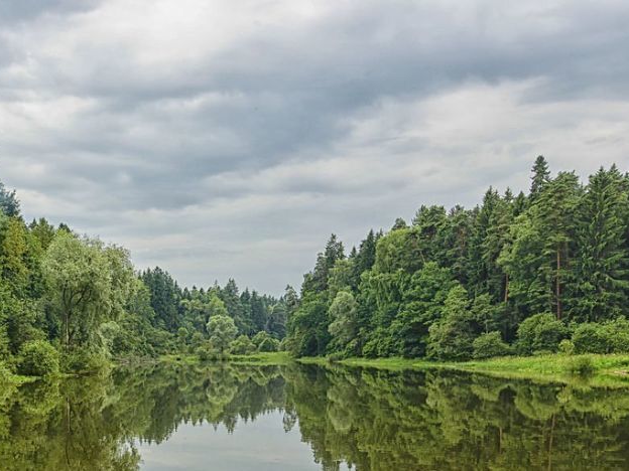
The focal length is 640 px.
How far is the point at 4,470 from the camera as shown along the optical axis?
39.1ft

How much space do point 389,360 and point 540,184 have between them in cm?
2514

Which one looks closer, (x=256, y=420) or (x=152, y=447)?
(x=152, y=447)

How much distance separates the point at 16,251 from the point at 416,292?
4233 cm

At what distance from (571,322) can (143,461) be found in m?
47.3

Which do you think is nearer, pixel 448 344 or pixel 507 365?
pixel 507 365

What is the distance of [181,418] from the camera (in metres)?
22.8

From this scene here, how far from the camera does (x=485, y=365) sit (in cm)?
5554

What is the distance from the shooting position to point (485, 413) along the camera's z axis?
23846 mm

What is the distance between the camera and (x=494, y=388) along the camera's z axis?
35073 mm

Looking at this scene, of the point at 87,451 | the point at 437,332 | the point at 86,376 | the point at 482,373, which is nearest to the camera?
the point at 87,451

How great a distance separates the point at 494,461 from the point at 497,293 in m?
55.0

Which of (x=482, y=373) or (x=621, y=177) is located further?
(x=621, y=177)

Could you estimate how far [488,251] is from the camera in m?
68.6

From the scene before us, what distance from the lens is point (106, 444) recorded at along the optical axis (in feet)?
52.5

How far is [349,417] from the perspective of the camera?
22.9 m

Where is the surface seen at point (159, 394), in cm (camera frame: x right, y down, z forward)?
(-800, 823, 3224)

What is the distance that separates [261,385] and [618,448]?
26.5 meters

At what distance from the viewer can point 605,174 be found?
6151cm

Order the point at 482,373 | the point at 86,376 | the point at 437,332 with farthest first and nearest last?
the point at 437,332
the point at 482,373
the point at 86,376

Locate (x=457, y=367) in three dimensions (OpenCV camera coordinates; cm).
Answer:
(1144, 1107, 5691)

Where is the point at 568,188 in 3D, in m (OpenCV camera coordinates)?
(22.43, -4.28, 64.26)

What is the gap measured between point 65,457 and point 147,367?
163 ft
